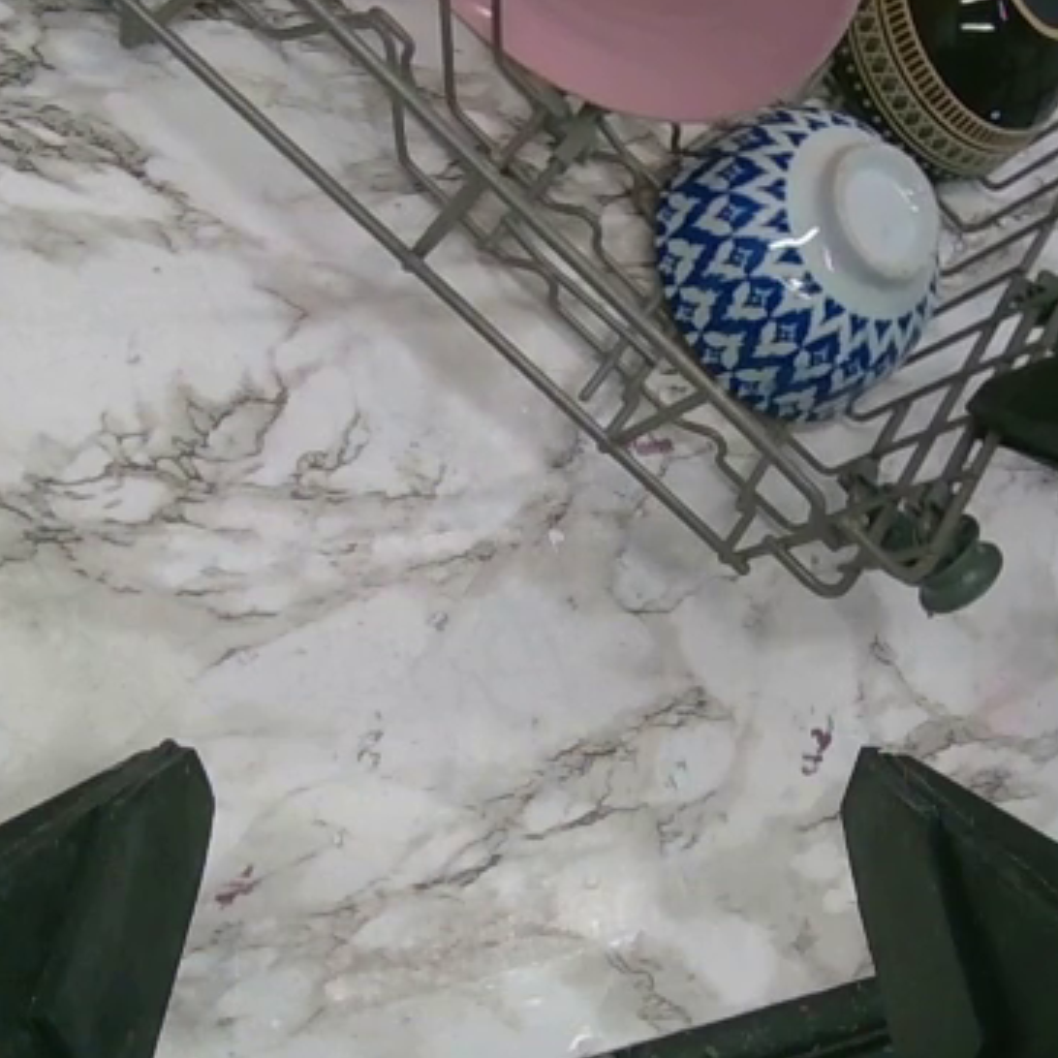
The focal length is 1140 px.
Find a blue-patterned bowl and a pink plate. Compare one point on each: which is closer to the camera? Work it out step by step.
Blue-patterned bowl: pixel (794, 228), depth: about 37.7 cm
Pink plate: pixel (687, 24), depth: about 34.0 cm
Depths: 34.0 < 37.7
Closer to the camera: pink plate
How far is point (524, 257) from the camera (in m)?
0.39
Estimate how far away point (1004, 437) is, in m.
0.36
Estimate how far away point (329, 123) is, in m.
0.37
